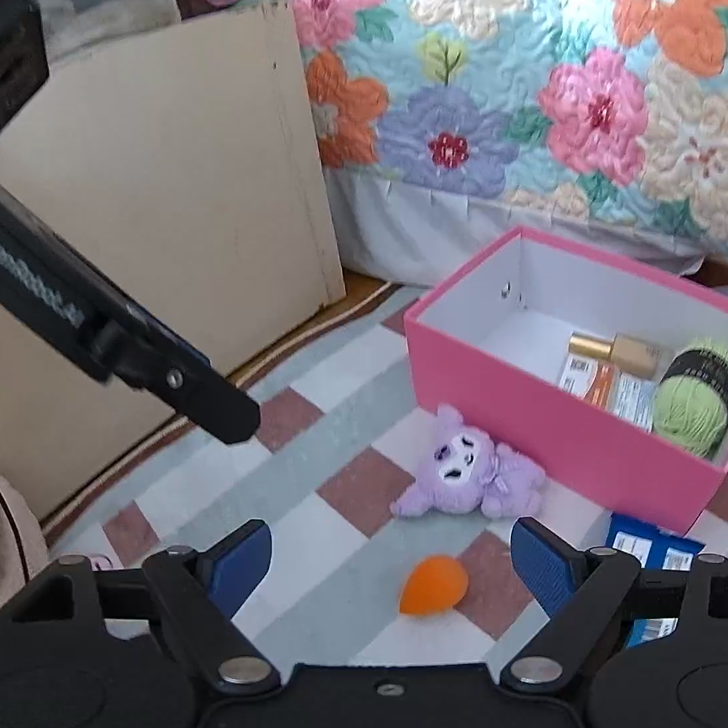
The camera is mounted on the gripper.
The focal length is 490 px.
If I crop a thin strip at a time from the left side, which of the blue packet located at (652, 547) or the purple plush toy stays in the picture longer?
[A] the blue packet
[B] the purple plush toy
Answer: [A]
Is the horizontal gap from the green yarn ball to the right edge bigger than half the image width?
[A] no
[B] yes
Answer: [A]
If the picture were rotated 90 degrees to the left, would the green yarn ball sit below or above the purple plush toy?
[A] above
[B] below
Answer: [A]
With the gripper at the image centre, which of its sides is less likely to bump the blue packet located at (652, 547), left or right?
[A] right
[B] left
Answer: [B]
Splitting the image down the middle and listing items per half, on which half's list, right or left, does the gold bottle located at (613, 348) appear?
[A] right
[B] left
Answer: [A]
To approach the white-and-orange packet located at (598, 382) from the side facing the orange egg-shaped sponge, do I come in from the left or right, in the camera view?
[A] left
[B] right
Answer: [A]
